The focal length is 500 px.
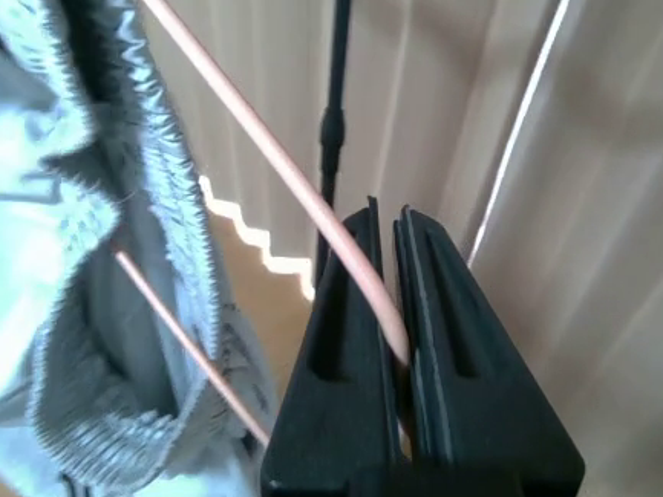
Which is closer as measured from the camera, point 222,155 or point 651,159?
point 651,159

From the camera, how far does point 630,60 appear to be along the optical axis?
1.771 ft

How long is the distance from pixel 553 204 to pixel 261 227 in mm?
790

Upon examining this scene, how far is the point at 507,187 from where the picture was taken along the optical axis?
2.405ft

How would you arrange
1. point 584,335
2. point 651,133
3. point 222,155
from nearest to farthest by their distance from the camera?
1. point 651,133
2. point 584,335
3. point 222,155

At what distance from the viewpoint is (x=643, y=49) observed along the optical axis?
525 mm

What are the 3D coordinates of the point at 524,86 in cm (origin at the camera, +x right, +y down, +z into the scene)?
(24.9, -20.8, 63.1)

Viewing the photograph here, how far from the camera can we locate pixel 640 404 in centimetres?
76.7

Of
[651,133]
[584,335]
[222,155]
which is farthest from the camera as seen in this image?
[222,155]

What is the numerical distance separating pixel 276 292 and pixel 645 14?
108.4cm

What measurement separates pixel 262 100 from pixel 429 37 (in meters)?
0.427

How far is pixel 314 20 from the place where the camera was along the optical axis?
31.08 inches

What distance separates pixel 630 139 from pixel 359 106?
0.427 metres

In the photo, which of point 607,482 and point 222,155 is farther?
point 222,155

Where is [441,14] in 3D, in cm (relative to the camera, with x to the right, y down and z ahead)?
(14.4, -30.5, 64.3)

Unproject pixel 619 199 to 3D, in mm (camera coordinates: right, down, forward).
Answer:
(371, -63, 627)

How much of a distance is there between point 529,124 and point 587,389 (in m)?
0.467

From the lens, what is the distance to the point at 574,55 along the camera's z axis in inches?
22.55

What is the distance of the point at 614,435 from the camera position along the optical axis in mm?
838

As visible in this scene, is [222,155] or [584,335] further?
[222,155]

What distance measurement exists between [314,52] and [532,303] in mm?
550

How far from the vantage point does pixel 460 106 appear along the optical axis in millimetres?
704

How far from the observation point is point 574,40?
56.4 cm
